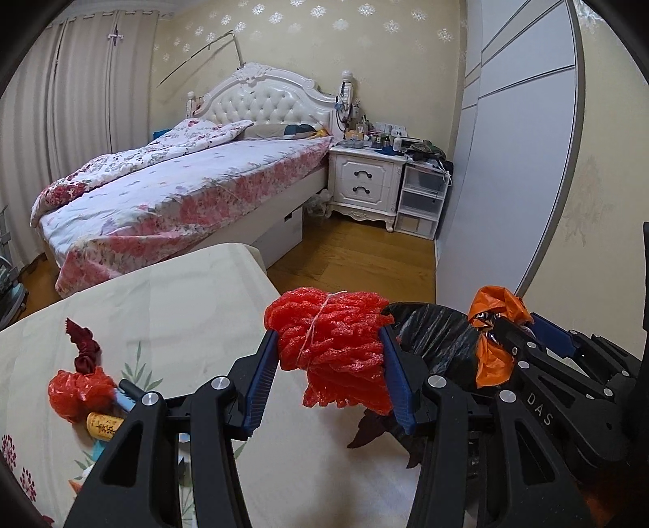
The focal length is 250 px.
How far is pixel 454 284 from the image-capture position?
3.053ft

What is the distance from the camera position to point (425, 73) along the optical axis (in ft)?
4.532

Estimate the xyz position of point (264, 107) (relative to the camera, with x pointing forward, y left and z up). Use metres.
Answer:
(1.841, 0.579, 1.505)

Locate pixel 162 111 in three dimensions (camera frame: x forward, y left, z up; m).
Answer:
(2.135, 2.115, 2.066)

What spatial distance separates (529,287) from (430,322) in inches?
8.65

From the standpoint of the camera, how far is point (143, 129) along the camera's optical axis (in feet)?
6.574

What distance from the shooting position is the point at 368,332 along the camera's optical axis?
0.106 meters

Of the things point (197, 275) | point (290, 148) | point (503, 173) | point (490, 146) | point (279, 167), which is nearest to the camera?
point (197, 275)

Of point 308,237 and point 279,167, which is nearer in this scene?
point 279,167

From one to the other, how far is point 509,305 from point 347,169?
65.30 inches

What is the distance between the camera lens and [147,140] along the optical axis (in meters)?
2.130

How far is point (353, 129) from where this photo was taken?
1.780 metres

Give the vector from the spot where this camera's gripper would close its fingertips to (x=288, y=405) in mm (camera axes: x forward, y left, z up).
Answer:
(37, 30, -65)

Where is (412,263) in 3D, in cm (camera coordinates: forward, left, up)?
(148.8, -52.3, 6.1)

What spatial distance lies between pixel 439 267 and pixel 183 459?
1460 mm

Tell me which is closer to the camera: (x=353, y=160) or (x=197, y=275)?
(x=197, y=275)

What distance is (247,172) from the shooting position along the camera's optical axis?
909 mm

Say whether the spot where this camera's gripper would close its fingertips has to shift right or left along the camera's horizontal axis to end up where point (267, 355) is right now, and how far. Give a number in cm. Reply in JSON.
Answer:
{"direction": "left", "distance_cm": 2.4}

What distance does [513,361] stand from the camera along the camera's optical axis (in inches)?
4.66

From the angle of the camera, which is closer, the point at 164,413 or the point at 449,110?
the point at 164,413

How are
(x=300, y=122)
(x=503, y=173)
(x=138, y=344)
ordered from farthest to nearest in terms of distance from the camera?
(x=300, y=122)
(x=503, y=173)
(x=138, y=344)

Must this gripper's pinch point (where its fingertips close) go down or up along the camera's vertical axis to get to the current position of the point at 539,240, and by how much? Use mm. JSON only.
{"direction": "up", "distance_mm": 96}

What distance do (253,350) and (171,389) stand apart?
84 mm

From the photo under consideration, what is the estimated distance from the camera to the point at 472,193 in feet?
2.953

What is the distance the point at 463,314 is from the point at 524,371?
0.965ft

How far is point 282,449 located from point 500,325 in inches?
6.93

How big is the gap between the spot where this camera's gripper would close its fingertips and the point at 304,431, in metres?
0.082
